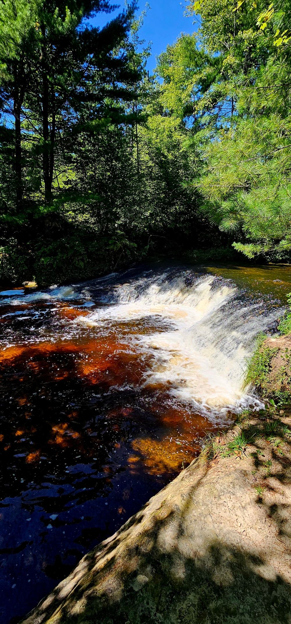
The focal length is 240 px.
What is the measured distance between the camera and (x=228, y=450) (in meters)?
2.36

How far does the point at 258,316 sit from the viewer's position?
5.32 metres

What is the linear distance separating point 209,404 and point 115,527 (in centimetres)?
214

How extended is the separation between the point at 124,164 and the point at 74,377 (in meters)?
11.4

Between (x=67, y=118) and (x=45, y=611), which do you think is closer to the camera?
(x=45, y=611)

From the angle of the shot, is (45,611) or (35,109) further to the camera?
(35,109)

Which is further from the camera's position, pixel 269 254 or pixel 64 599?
pixel 269 254

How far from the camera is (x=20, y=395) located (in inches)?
152

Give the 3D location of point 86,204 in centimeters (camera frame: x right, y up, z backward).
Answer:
(-293, 532, -1206)

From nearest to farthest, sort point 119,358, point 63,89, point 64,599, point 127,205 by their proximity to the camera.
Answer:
point 64,599 → point 119,358 → point 63,89 → point 127,205

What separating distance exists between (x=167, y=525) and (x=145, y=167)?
14.3 meters

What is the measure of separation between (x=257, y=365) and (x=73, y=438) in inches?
119

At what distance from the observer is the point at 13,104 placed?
9.69 m

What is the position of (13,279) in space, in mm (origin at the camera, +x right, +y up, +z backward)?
(-5543, 1378, -10180)

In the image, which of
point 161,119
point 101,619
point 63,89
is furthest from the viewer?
point 161,119

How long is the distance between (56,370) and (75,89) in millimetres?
11237

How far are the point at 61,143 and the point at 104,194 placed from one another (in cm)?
267

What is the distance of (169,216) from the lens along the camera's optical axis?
13992mm

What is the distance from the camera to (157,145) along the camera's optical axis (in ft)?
41.2

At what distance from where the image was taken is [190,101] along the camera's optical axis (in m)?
16.3

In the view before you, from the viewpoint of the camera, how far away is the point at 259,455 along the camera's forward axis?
2.15m

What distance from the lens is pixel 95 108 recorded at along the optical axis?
31.1 ft

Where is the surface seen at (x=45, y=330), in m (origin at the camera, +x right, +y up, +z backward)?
(-2.61, -0.48, -6.31)
